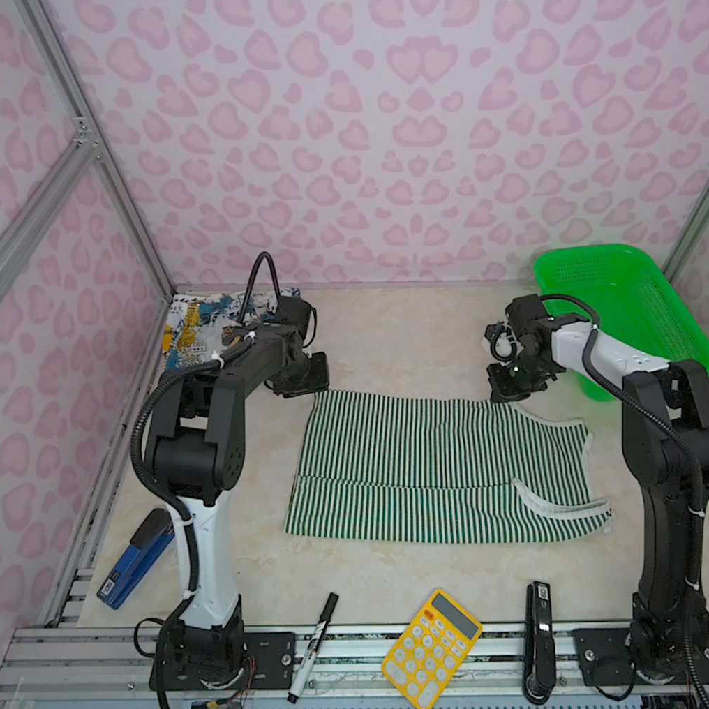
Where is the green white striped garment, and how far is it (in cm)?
(465, 469), 93.4 cm
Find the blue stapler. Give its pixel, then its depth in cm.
(138, 560), 80.4 cm
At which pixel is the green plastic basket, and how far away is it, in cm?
(621, 282), 120.8 cm
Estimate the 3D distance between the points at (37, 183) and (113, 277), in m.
0.259
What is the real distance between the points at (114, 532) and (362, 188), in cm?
77.9
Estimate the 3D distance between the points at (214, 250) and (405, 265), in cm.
43.9
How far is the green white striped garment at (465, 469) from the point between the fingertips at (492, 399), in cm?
15.3
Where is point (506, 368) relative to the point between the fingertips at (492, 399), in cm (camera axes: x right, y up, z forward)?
0.8, 6.6, -8.9
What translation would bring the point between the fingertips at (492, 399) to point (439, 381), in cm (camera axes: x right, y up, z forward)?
-9.6, 3.0, 5.0
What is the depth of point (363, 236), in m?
1.164
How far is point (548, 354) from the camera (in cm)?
77.2
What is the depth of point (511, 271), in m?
1.248
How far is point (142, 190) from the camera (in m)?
1.067
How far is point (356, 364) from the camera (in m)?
1.093
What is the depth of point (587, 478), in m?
0.922
